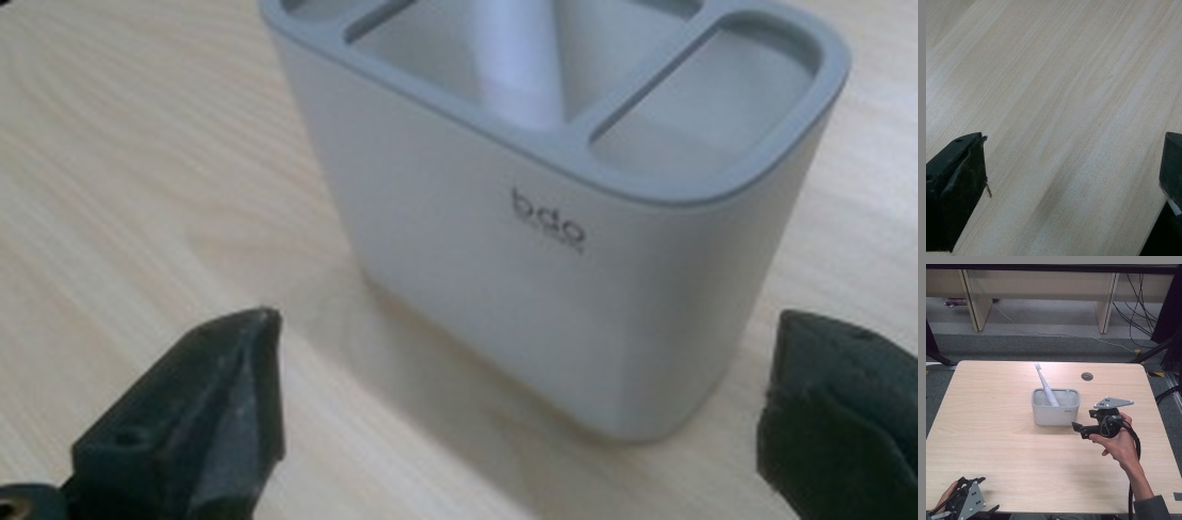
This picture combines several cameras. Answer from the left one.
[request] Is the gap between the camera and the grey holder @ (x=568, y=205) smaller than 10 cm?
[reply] No
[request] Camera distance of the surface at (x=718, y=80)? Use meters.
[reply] About 0.194 m
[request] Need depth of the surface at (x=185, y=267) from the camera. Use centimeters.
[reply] About 29.6 cm
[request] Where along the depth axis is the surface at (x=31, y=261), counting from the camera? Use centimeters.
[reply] About 30.8 cm
